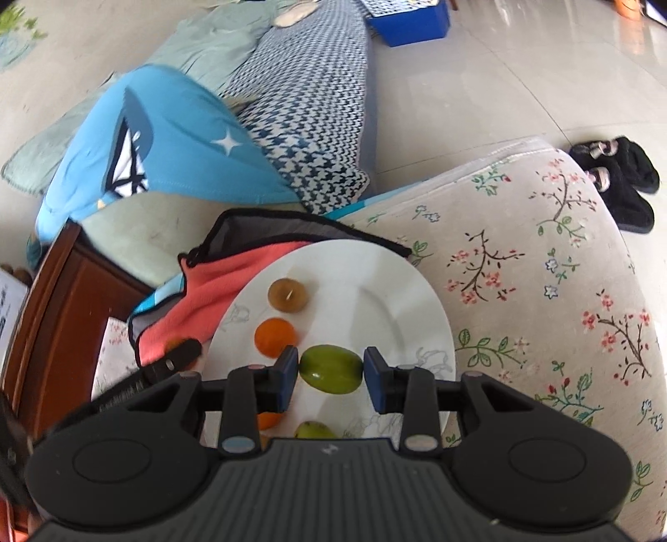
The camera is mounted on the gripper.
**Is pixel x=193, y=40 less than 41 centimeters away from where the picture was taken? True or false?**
false

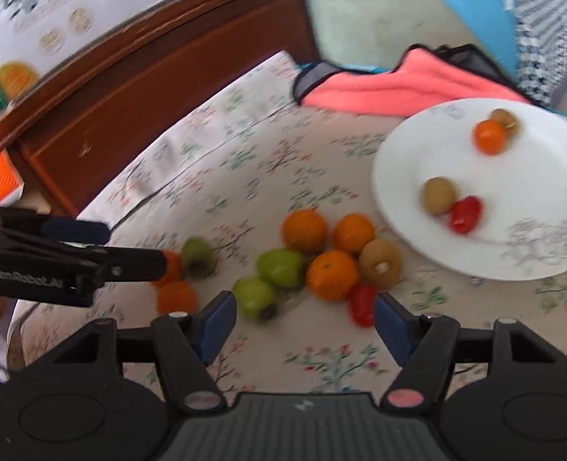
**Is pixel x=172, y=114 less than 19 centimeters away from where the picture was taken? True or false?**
false

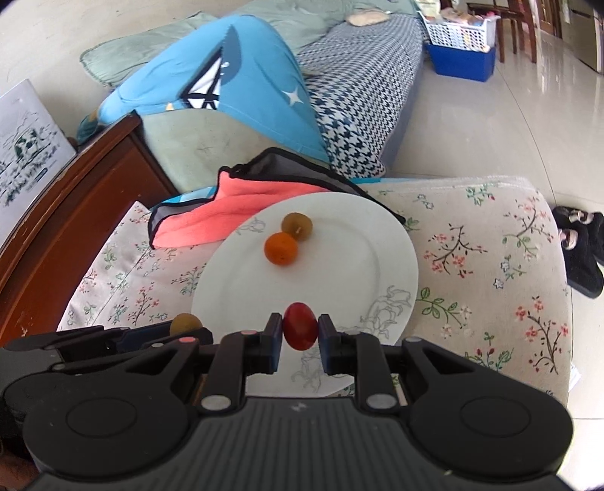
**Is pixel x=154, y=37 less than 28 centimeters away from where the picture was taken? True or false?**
false

